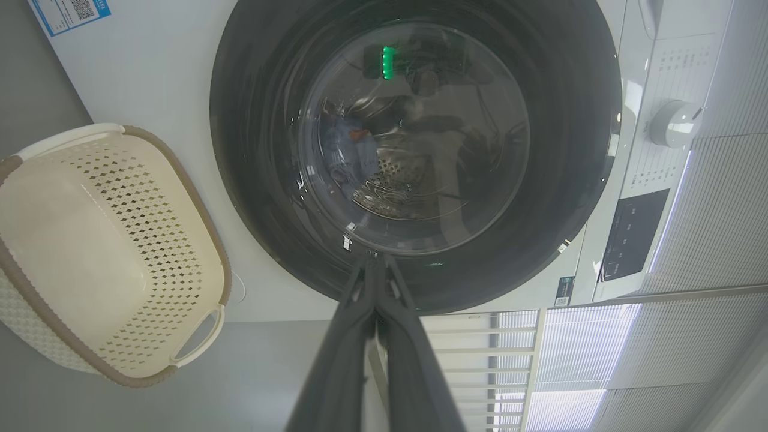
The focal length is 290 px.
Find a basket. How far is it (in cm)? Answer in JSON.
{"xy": [116, 273], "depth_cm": 41.9}
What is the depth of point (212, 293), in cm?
45.2
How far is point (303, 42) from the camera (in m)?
0.300
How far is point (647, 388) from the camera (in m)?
1.615
